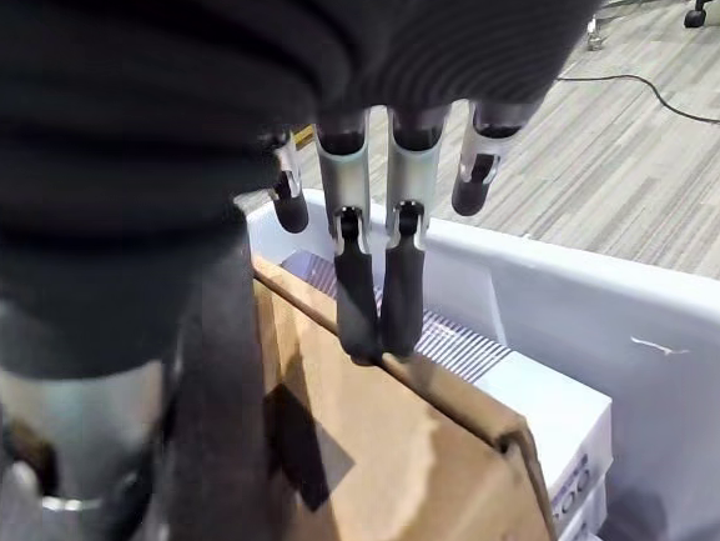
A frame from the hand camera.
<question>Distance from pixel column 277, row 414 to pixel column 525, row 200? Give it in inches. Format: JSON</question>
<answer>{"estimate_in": 34.2}</answer>
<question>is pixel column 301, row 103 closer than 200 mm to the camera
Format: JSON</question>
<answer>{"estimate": true}</answer>
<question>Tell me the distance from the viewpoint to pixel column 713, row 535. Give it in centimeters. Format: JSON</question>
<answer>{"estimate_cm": 21.1}</answer>
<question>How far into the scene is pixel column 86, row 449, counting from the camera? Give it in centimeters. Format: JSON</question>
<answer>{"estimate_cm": 6.1}</answer>
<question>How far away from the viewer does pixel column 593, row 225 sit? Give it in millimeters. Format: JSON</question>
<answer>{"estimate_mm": 775}</answer>
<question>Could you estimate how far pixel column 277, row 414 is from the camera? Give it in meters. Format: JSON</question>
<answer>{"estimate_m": 0.120}</answer>
